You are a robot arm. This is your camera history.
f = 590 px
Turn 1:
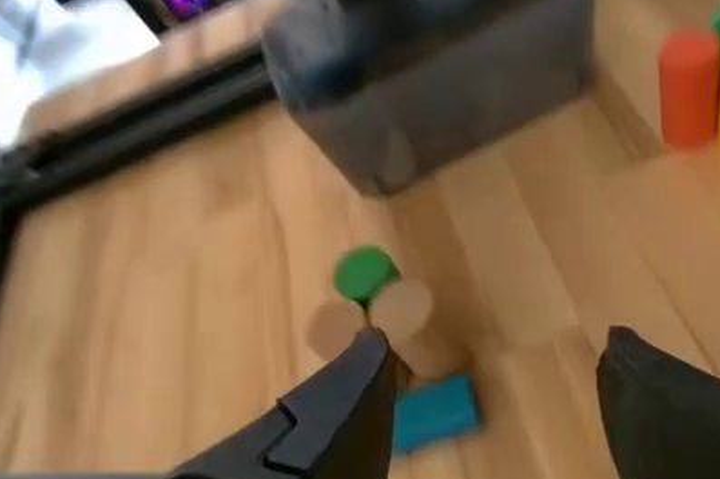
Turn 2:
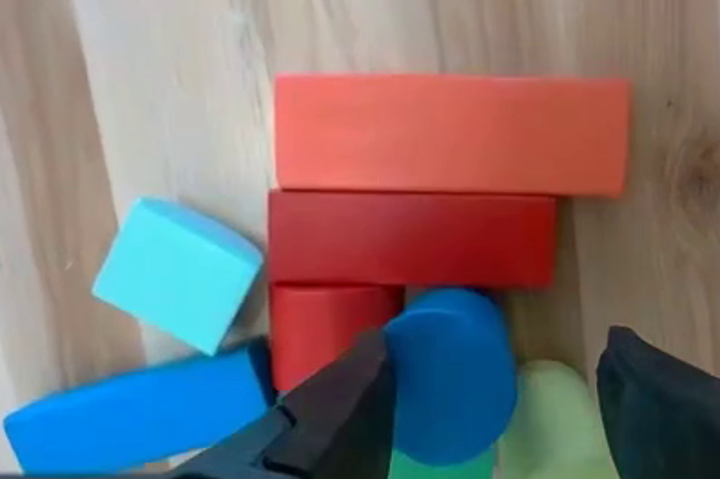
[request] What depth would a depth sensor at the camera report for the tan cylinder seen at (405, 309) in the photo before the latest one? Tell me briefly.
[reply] About 277 millimeters from the camera.
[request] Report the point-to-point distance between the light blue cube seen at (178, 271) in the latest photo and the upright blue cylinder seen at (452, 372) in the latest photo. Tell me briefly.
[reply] 84 millimeters
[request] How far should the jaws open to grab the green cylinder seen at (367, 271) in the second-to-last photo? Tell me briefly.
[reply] Looks like 30 millimeters.
